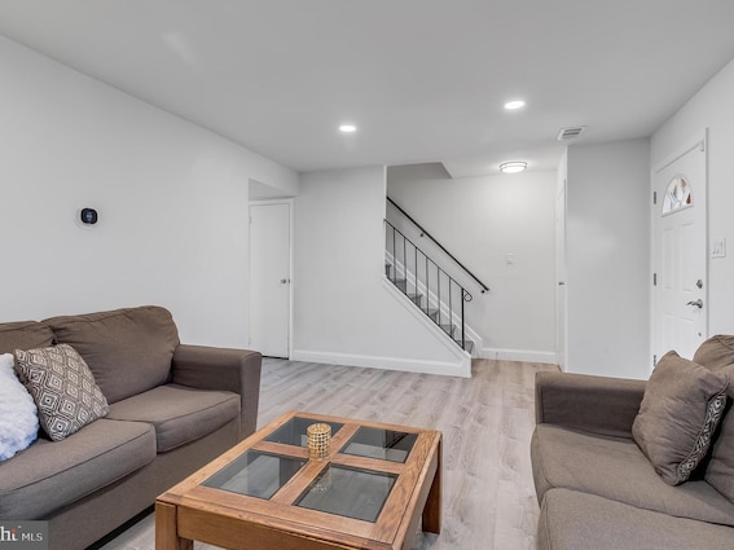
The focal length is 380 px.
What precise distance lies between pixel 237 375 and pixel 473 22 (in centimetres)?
238

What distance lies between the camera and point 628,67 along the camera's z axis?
2347 mm

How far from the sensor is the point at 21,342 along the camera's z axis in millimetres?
1900

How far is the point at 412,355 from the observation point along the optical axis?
15.1ft

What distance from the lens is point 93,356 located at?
2.11m

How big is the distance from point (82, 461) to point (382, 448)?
1.17 m

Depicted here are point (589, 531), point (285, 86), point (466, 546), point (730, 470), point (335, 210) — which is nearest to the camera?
point (589, 531)

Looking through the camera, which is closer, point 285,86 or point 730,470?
point 730,470

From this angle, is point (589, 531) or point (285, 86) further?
point (285, 86)

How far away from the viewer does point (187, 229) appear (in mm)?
3316

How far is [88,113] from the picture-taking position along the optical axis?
255 cm

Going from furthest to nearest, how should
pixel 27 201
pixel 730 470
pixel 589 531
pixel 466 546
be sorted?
pixel 27 201 → pixel 466 546 → pixel 730 470 → pixel 589 531

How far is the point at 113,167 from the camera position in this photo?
270 cm

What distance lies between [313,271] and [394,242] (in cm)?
134

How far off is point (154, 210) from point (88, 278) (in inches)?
28.7

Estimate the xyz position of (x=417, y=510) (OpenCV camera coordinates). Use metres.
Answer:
(0.17, 0.79, 1.28)

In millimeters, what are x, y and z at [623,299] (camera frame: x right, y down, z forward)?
(2471, 236, 3633)

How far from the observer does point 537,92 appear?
8.80 feet

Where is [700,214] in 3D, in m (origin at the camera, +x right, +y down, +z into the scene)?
(2.30, -0.42, 2.59)

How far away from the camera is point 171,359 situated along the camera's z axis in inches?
99.7

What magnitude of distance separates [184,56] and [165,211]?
1.26 m

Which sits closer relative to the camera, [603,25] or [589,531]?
[589,531]

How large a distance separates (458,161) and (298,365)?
10.4ft
